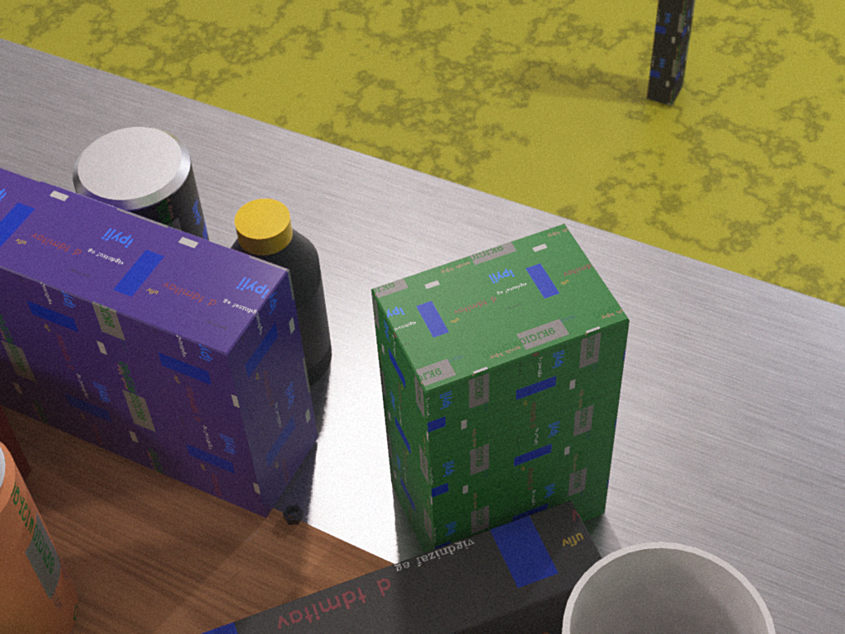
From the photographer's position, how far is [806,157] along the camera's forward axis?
2189 mm

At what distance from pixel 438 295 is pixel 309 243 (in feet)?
0.497

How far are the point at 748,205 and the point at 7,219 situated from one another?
1.611m

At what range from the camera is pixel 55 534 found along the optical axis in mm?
744

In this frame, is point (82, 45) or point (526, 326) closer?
point (526, 326)

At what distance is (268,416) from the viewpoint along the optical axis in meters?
0.701

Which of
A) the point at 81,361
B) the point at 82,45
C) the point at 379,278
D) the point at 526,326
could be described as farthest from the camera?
the point at 82,45

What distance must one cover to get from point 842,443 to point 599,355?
218mm

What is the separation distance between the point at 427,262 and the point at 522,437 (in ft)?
0.783

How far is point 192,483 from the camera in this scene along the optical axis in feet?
2.480

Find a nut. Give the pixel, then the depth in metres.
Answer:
(293, 509), 0.745 metres

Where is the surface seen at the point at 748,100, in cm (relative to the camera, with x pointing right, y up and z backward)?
(55.0, 36.5, -228.0)

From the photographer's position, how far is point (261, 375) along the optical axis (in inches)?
26.58

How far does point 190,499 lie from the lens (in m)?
0.755

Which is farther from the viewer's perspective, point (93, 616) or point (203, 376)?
point (93, 616)

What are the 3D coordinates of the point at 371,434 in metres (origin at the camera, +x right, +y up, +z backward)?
(-0.029, -0.068, -0.781)

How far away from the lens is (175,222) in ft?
2.492

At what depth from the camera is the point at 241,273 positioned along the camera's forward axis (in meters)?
0.663
